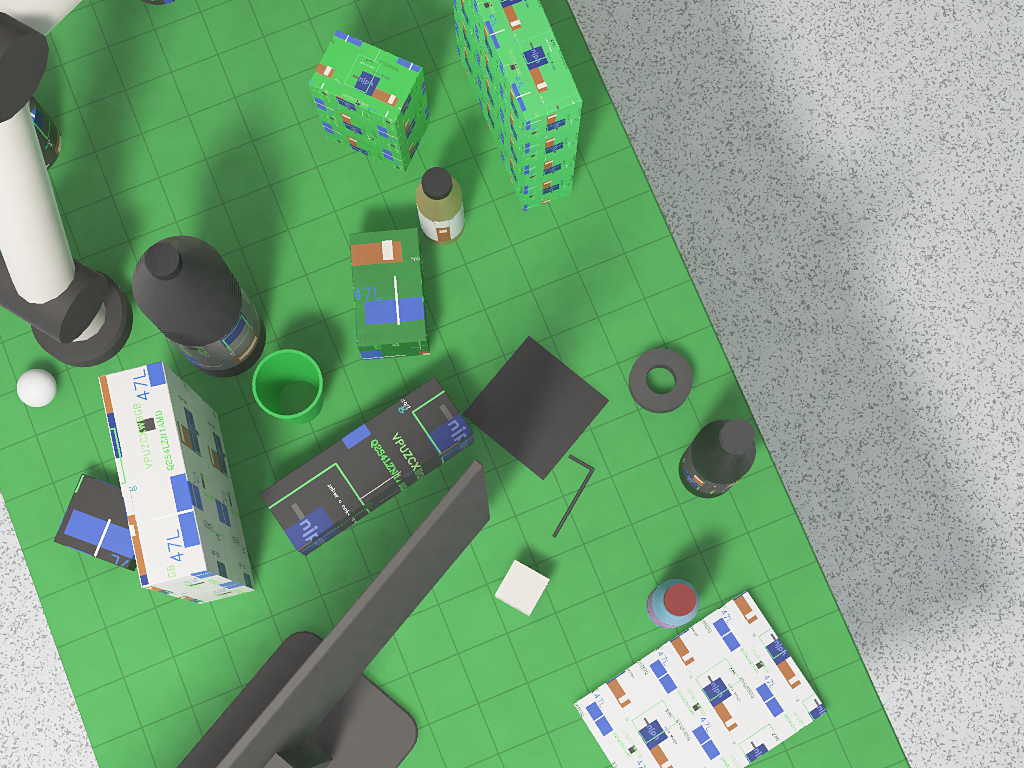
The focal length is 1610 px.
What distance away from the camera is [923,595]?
230.8 centimetres

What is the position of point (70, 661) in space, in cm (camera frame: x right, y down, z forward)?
(-44.9, 28.2, 163.5)

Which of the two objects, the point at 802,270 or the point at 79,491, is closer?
the point at 79,491

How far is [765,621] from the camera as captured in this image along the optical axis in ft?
5.349

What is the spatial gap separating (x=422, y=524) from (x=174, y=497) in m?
0.312

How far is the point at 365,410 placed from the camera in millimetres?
1684

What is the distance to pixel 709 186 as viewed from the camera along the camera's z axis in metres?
2.423

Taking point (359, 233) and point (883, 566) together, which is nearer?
point (359, 233)

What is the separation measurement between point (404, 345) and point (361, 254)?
10.3 cm

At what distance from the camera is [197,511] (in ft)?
4.628

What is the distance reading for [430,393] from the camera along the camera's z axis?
1614 millimetres

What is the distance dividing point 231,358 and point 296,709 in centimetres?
47.0

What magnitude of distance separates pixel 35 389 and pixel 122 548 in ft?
0.617

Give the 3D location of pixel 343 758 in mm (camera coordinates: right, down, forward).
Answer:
(-169, 375, 1608)

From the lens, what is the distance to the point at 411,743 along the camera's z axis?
1.611 meters

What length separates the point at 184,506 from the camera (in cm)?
139.5

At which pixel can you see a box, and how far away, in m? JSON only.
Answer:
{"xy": [175, 486], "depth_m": 1.398}
